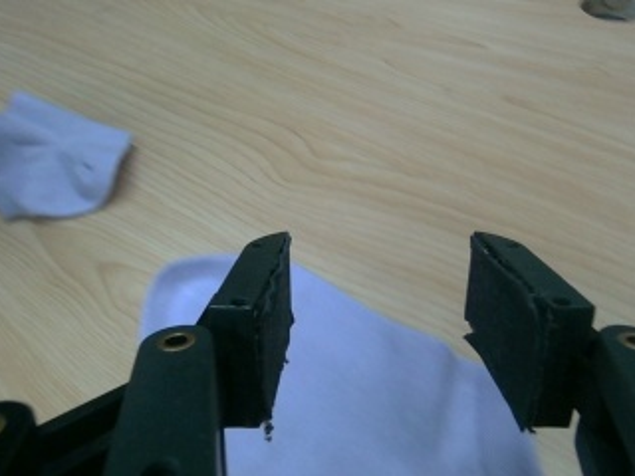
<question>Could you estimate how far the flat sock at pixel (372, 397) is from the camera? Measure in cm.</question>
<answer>15.7 cm</answer>
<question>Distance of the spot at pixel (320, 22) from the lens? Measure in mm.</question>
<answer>354 mm</answer>
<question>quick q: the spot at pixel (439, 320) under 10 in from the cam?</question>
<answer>Yes</answer>
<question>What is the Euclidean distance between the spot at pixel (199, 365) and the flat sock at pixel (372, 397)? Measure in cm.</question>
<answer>10.8 cm</answer>
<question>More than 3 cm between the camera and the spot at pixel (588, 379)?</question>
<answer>Yes</answer>
